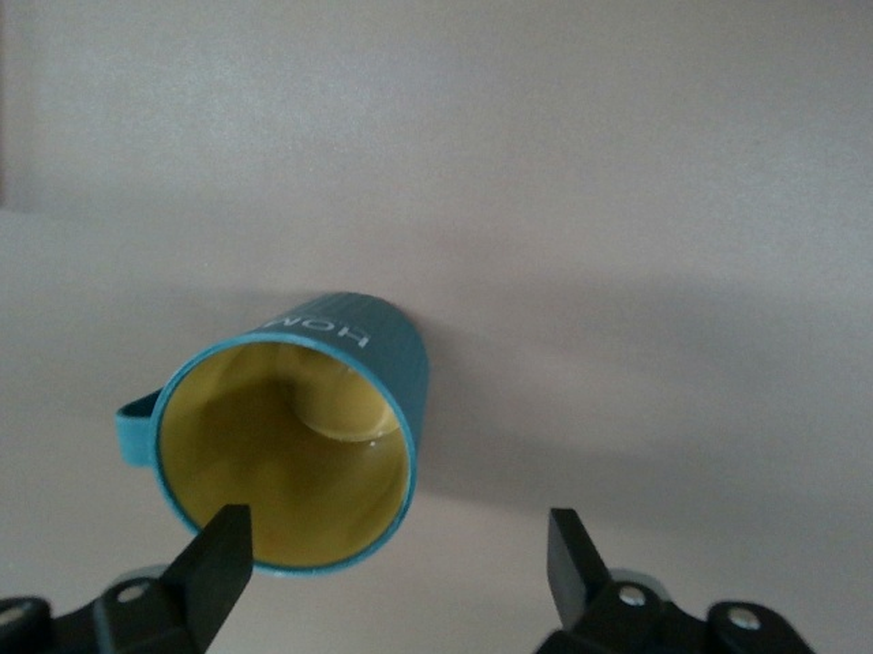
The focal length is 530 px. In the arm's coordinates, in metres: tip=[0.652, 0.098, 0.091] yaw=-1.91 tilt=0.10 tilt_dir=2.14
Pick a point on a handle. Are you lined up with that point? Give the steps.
Handle: pixel (134, 416)
Going straight down, the gripper lands at: (405, 521)
Gap right in the picture ≈ -0.094 m
Gap up in the picture ≈ 0.028 m
Picture right, in the arm's axes = (cos(yaw), sin(yaw)) = (cos(-1.91), sin(-1.91)) = (-0.333, -0.943)
Picture up, in the arm's axes = (-sin(yaw), cos(yaw)) = (0.943, -0.333)
Move = gap right * picture right + gap up * picture up = -0.094 * (-0.333, -0.943) + 0.028 * (0.943, -0.333) = (0.058, 0.079) m
New position = tip + move = (0.652, 0.098) + (0.058, 0.079) = (0.710, 0.177) m
Length of the move = sqrt(0.058^2 + 0.079^2) = 0.098 m
Lined up (within 0.02 m)? 0.098 >= 0.02, so no
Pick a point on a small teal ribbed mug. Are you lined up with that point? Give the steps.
Small teal ribbed mug: pixel (292, 418)
Going straight down, the gripper lands at: (405, 521)
Gap right in the picture ≈ -0.064 m
Gap up in the picture ≈ 0.001 m
Picture right, in the arm's axes = (cos(yaw), sin(yaw)) = (cos(-1.91), sin(-1.91)) = (-0.333, -0.943)
Picture up, in the arm's axes = (-sin(yaw), cos(yaw)) = (0.943, -0.333)
Move = gap right * picture right + gap up * picture up = -0.064 * (-0.333, -0.943) + 0.001 * (0.943, -0.333) = (0.022, 0.060) m
New position = tip + move = (0.652, 0.098) + (0.022, 0.060) = (0.674, 0.158) m
Length of the move = sqrt(0.022^2 + 0.060^2) = 0.064 m
Lined up (within 0.02 m)? 0.064 >= 0.02, so no
